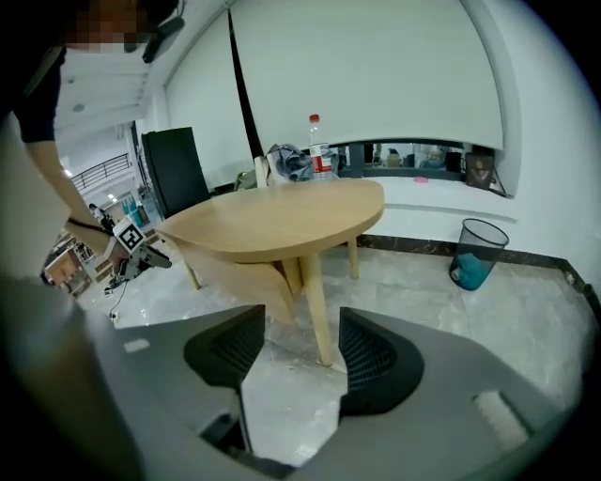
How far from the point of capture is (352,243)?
1.731ft

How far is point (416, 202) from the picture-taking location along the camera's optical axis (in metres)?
0.571

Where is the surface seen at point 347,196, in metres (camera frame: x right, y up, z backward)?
(0.085, 0.077, -0.258)

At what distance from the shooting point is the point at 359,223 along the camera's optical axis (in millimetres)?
155

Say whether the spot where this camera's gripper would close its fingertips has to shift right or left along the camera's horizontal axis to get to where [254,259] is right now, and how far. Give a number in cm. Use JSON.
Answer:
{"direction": "left", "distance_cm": 4.5}

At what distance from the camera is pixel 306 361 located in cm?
36.3

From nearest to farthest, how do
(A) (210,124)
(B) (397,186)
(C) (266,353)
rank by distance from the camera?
(C) (266,353) < (B) (397,186) < (A) (210,124)

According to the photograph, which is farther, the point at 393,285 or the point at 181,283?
the point at 181,283

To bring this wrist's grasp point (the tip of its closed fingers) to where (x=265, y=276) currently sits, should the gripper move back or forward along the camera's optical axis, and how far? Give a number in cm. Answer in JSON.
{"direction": "forward", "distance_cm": 4.7}

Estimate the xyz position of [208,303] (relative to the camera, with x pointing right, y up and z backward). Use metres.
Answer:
(-0.499, -0.352, -0.624)

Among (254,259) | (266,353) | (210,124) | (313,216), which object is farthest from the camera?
(210,124)

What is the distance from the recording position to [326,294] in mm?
595

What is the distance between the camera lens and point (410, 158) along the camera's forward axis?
0.769m

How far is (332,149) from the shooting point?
884 mm

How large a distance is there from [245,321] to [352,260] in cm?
56.0

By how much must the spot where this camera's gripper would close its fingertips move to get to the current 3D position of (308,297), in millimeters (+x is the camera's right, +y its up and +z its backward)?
(16, -58, -142)

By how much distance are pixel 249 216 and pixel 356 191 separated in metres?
0.229

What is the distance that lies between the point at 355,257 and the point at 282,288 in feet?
1.553

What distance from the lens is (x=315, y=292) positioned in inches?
9.47

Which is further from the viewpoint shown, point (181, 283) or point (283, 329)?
point (181, 283)

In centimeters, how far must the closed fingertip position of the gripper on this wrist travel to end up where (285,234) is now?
8.0

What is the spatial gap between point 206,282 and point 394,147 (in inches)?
60.54

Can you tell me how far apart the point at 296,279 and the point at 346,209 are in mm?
136

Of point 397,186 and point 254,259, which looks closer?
point 254,259

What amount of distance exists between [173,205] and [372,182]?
1.184m

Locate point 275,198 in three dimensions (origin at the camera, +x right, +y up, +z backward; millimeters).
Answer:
(-73, 101, -360)

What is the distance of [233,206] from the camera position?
15.49 inches
